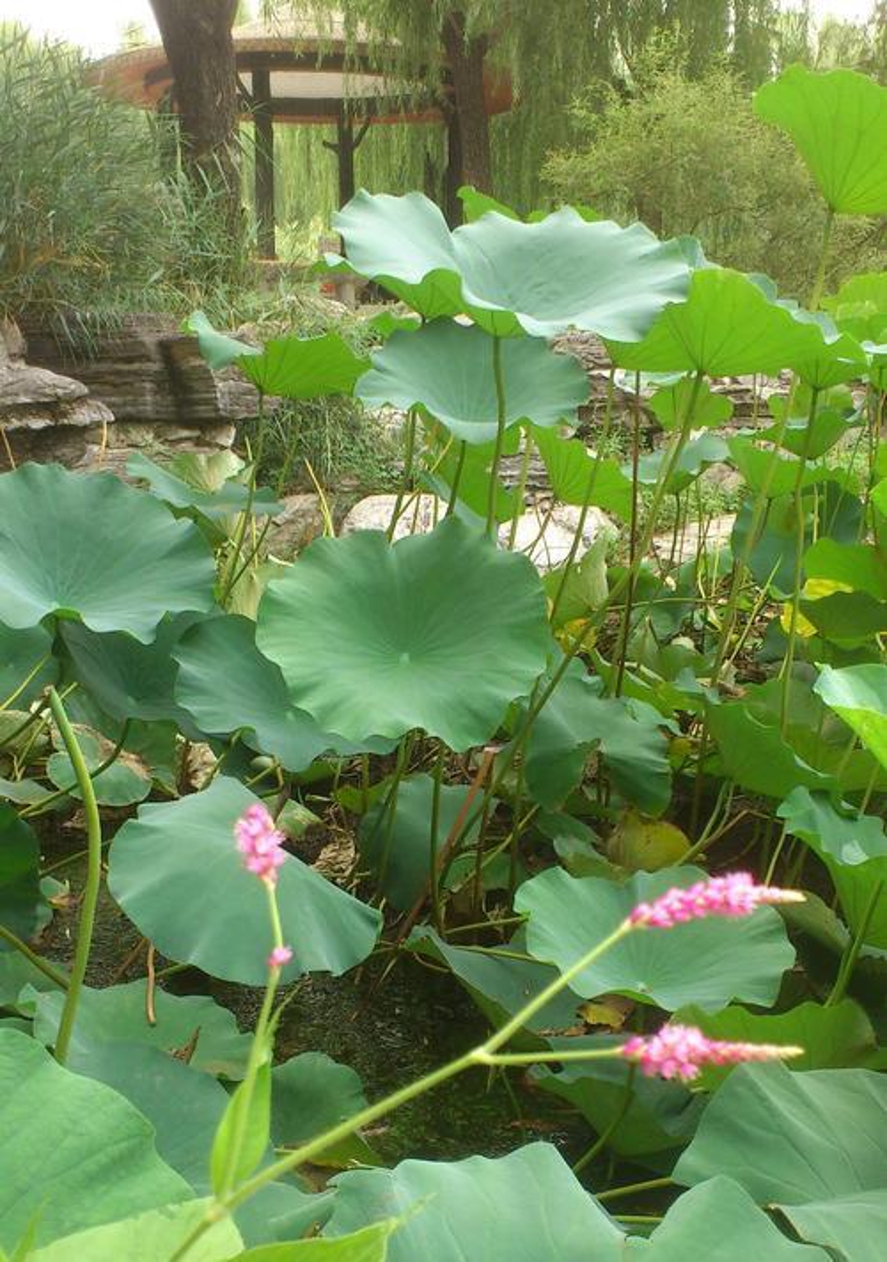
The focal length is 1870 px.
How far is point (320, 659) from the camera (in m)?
2.800
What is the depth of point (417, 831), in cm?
326.8
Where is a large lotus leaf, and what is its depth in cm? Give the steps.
Location: (515, 267)
Endpoints: (345, 242), (685, 291)
Size in pixels = sqrt((685 - 345)**2 + (291 - 242)**2) = 344 px
Physical size ~ 55.0 cm
Depth = focal length * physical size / size in pixels = 1870 * 55.0 / 344 = 299.0 cm
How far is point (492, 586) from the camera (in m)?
2.879
